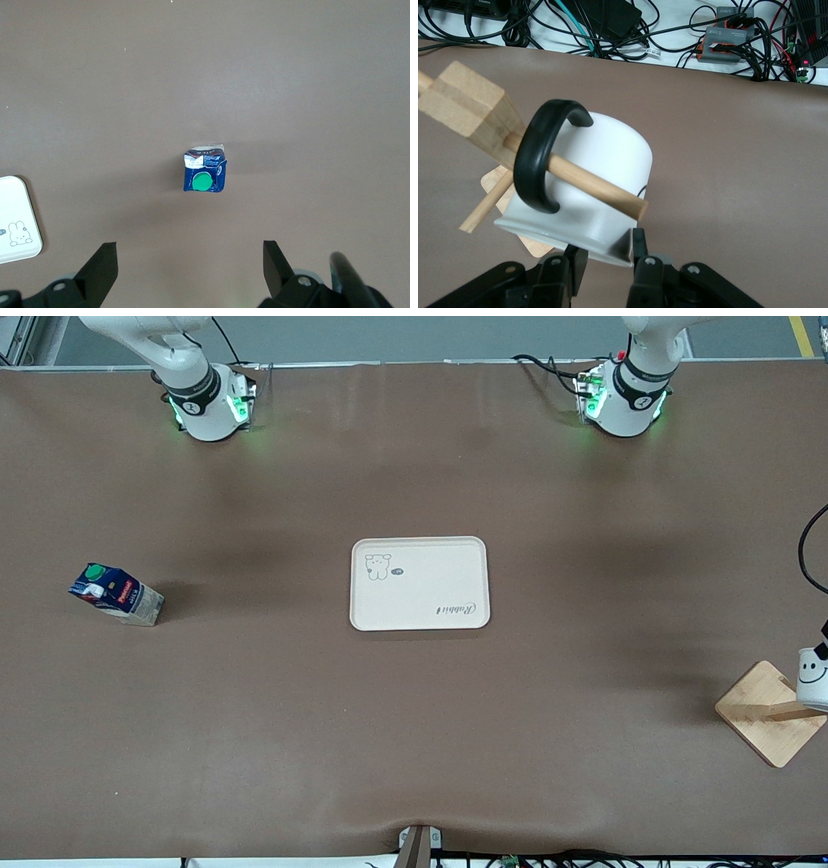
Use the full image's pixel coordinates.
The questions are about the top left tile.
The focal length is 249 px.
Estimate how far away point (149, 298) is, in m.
0.67
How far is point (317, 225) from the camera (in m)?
0.65
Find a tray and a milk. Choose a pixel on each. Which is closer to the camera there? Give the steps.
Tray: at (16, 212), depth ≈ 63.5 cm
Milk: at (203, 171), depth ≈ 42.4 cm
Comparison: 42.4 < 63.5
Answer: milk
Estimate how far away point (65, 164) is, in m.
0.63
